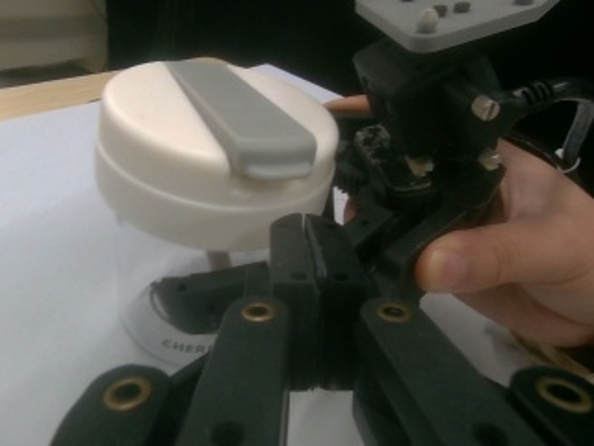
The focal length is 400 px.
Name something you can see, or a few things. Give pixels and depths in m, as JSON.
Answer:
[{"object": "grey handle bar", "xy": [242, 112], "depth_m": 0.121}]

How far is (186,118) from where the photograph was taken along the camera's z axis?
11.8cm

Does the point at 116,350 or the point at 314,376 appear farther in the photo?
the point at 116,350

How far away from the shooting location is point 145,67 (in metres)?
0.139

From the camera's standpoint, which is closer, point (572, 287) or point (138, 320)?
point (572, 287)

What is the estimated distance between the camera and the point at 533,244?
13.6 centimetres

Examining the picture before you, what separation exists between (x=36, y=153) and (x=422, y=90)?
0.886 ft

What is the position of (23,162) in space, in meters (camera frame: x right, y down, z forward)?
(-0.189, -0.042, 0.262)

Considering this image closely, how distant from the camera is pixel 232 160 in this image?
0.106m

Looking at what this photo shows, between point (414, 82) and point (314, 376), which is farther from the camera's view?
point (414, 82)

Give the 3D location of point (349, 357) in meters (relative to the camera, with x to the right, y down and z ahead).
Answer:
(0.010, 0.027, 0.082)

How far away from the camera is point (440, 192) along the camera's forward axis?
13.9cm

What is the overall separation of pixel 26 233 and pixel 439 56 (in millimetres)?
223

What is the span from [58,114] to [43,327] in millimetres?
219

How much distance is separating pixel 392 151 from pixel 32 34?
1.623 m

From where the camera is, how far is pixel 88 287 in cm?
19.9

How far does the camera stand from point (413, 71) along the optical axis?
12.3 centimetres

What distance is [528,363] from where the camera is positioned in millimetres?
244
